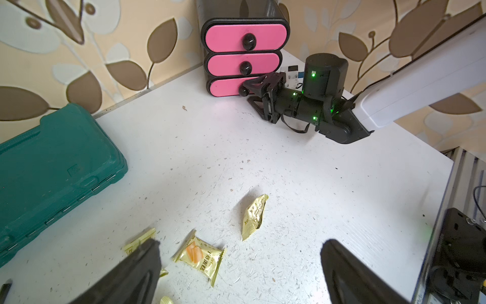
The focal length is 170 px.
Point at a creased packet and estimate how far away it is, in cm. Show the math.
Position in the image: (196, 252)
Opposite edges: (182, 244), (218, 267)
Span in the image = √((218 − 182)² + (267 − 244)²) = 43 px
Physical span ≈ 7.1 cm
Depth = focal length × physical span / span in the image = 170 × 7.1 / 43 = 28.1 cm
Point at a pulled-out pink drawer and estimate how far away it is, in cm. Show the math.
Position in the image: (225, 64)
Opposite edges: (204, 66), (281, 62)
Span in the image = √((281 − 204)² + (66 − 62)²) = 77 px
Physical span ≈ 19.2 cm
Depth = focal length × physical span / span in the image = 170 × 19.2 / 77 = 42.4 cm
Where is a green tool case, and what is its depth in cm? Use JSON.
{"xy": [61, 162], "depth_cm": 29.8}
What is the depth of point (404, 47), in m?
0.46
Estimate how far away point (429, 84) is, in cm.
21.4
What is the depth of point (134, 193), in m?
0.34
